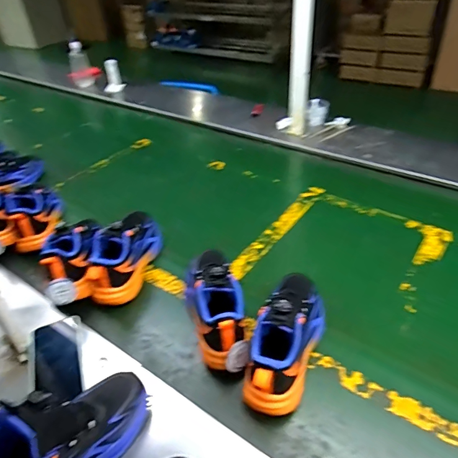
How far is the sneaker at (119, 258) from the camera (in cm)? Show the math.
Edges: (144, 211), (97, 303)
True span across the line of sight ≈ 20.3 cm
Apparent span = √((144 − 97)² + (303 − 211)²) = 103 px
Focal length ≈ 400 px
Depth = focal length × true span / apparent span = 400 × 20.3 / 103 = 78.8 cm
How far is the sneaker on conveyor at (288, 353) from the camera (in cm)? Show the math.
Edges: (306, 276), (261, 413)
True span across the line of sight ≈ 22.0 cm
Apparent span = √((306 − 261)² + (413 − 276)²) = 144 px
Depth = focal length × true span / apparent span = 400 × 22.0 / 144 = 61.1 cm
